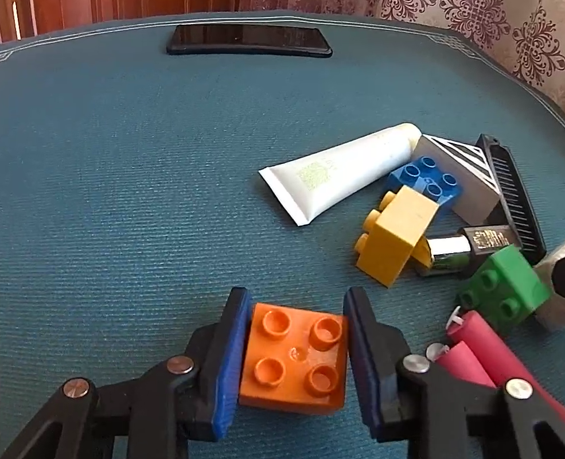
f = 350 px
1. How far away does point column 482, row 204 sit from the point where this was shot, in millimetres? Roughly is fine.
171
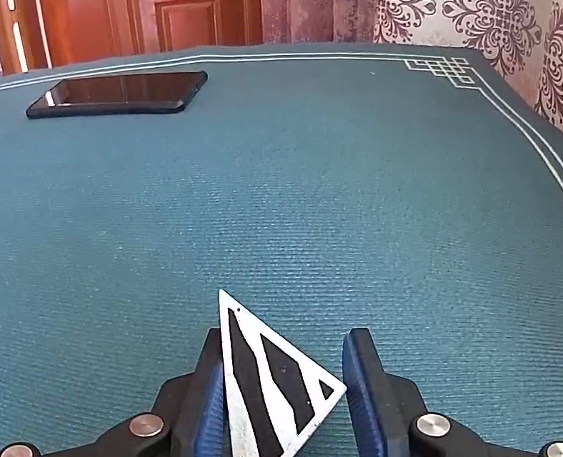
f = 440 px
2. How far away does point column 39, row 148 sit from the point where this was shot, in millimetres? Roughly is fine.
306
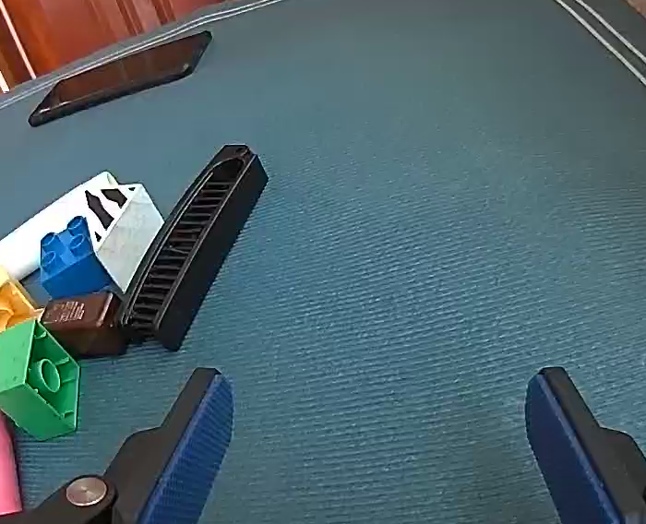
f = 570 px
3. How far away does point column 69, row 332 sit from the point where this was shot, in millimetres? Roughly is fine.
204
